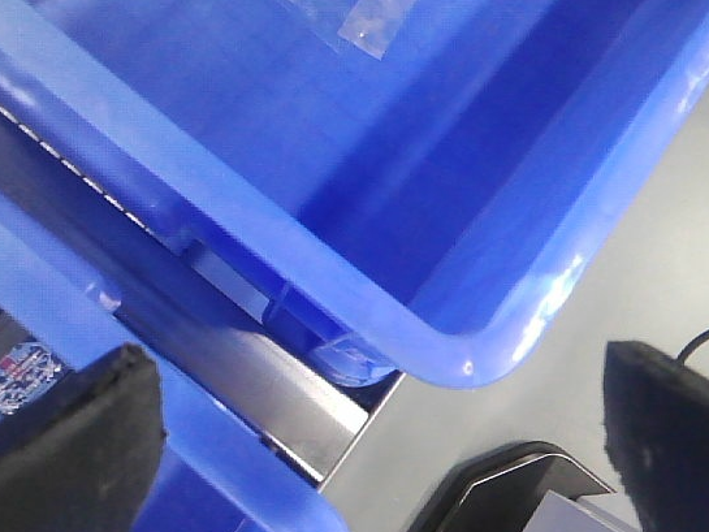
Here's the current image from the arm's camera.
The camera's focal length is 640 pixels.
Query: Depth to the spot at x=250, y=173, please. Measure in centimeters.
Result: Roughly 35.2 cm from the viewpoint.
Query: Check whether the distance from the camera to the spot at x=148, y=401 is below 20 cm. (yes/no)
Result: Yes.
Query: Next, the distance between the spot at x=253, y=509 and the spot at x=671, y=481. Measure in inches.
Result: Approximately 4.4 in.
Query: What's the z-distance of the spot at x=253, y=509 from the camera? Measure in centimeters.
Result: The camera is 16.7 cm from the spot at x=253, y=509.
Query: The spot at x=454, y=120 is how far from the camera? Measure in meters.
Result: It's 0.383 m away.
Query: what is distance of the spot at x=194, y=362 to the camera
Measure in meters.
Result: Looks like 0.309 m.
